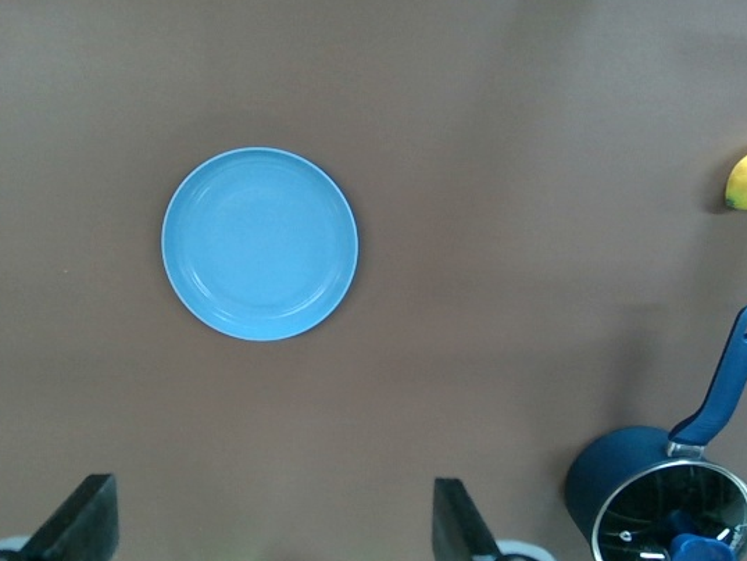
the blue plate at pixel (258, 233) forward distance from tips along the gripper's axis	16.2 inches
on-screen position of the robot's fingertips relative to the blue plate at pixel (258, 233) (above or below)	Below
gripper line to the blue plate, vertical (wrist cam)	Up 3.0 inches
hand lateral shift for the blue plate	Left 1.8 inches
